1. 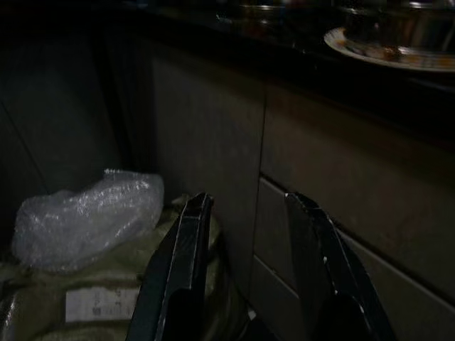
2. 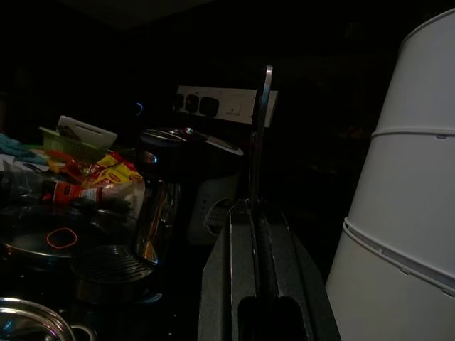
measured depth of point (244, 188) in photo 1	23.1 in
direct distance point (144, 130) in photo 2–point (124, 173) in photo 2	13.6 in
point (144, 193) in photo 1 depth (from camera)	27.7 in
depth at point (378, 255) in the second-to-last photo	15.3 in
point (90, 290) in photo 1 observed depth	20.9 in
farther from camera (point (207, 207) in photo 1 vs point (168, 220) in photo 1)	Point (168, 220) in photo 1
